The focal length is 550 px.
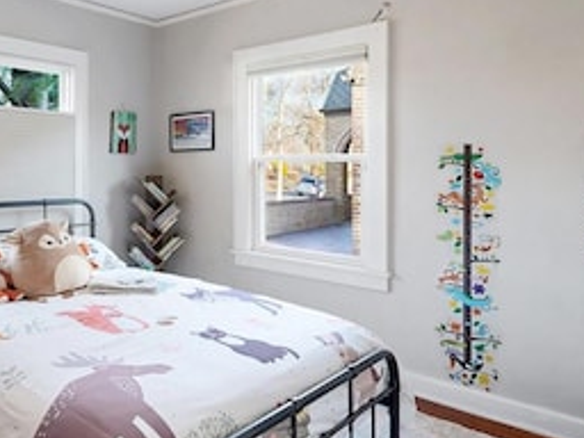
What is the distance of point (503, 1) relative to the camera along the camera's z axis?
10.1 ft

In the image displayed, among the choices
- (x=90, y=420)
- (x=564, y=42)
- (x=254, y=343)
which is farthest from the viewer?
(x=564, y=42)

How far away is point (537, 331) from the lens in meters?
3.18

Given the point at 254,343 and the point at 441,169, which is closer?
the point at 254,343

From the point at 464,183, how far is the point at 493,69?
0.60m

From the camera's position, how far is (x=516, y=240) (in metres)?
3.17

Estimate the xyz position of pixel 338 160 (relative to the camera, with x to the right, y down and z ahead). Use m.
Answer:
(0.24, -0.39, 3.69)

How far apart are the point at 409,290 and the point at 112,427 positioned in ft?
7.71

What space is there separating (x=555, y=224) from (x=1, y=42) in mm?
3242

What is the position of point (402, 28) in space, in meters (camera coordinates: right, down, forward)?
(0.58, -1.11, 3.33)

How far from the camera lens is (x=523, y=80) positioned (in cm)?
308

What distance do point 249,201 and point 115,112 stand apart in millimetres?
1239

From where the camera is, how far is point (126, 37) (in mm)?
4036

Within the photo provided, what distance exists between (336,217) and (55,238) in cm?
184

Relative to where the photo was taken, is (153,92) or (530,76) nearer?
(530,76)

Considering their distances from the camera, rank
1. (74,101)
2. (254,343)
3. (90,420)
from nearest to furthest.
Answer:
1. (90,420)
2. (254,343)
3. (74,101)

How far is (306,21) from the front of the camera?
3615 millimetres

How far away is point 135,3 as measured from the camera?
12.3 feet

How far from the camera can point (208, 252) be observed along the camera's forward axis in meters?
4.16

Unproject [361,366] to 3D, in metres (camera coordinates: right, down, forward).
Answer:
(0.21, 0.53, 2.22)

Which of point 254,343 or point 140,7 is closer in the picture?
point 254,343

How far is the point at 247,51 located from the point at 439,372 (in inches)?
90.7

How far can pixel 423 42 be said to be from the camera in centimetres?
329
